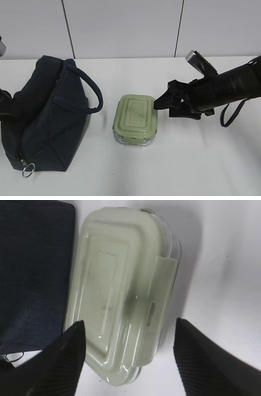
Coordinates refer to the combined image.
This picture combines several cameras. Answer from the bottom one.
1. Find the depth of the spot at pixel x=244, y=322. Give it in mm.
155mm
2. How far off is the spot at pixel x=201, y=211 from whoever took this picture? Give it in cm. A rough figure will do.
18cm
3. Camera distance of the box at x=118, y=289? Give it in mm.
164mm
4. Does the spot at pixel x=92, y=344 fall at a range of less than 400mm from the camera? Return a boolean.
true
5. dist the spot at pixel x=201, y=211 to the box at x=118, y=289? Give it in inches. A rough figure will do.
4in
